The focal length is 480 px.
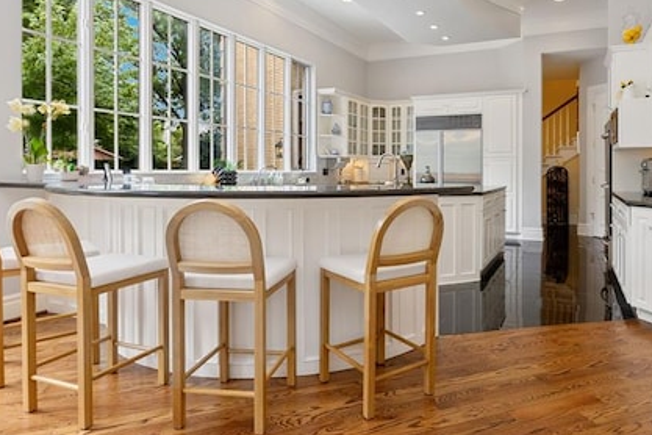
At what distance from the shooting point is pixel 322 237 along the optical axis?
2.61m

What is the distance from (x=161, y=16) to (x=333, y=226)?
12.1ft

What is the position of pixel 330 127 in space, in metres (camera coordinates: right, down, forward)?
(0.11, -1.50, 7.87)

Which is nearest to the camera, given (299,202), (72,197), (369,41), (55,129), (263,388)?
(263,388)

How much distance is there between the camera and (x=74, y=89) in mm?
4337

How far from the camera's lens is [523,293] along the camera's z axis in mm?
4183

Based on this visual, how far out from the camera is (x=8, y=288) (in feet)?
12.9

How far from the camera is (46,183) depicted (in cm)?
359

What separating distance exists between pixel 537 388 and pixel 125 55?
4.46 metres

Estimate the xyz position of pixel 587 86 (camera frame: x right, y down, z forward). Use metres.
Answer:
(4.42, -2.20, 7.49)

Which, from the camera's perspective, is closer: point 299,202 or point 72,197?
point 299,202

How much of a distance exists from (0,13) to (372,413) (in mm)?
3803

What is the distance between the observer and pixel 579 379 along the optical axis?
2.47 metres

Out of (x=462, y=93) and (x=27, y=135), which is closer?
(x=27, y=135)

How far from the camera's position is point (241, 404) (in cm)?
242

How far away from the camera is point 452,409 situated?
2247mm

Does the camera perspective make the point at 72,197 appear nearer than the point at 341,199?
No

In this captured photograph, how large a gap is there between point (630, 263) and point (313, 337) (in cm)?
255

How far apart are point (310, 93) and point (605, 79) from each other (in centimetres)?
478

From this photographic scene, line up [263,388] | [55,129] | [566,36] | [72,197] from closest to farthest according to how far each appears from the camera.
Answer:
1. [263,388]
2. [72,197]
3. [55,129]
4. [566,36]

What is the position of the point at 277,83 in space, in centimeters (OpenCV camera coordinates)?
(-67, -193, 685)

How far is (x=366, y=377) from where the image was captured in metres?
2.19

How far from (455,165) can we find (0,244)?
19.6 feet
